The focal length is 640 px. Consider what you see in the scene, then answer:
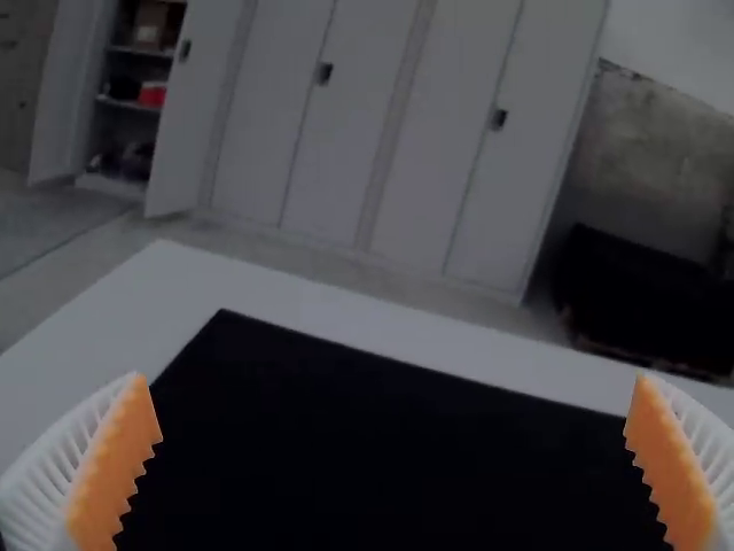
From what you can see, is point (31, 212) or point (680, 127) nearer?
point (31, 212)

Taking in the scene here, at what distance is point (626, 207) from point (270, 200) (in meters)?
2.353

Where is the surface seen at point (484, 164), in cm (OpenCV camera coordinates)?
(47.9, -69.6, 353.5)

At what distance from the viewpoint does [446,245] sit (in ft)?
12.180

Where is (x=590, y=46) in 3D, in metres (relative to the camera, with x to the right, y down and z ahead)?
(1.090, -1.380, 3.247)

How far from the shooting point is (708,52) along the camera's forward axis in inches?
142.13

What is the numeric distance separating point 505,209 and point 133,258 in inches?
111.53

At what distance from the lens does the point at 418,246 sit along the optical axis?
3.736 meters

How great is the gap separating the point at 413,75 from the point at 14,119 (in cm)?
270.4

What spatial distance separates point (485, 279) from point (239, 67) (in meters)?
1.973

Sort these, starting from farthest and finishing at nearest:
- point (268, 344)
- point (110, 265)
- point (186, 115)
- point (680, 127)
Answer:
1. point (680, 127)
2. point (186, 115)
3. point (110, 265)
4. point (268, 344)

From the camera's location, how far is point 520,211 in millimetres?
3599

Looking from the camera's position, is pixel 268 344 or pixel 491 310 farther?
pixel 491 310

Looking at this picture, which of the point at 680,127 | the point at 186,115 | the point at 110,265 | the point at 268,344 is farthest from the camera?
the point at 680,127

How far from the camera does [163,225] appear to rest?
3.448 metres

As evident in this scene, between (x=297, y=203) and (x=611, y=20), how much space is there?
94.23 inches

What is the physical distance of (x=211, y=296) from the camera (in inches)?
37.84

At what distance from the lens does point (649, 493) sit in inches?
28.26

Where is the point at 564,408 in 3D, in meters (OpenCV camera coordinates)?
(0.244, 0.180, 0.899)

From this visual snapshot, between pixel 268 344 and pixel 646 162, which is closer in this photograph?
pixel 268 344

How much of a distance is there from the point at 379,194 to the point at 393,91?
2.026ft

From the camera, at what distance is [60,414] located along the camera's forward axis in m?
0.566

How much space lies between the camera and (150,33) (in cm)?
362.6
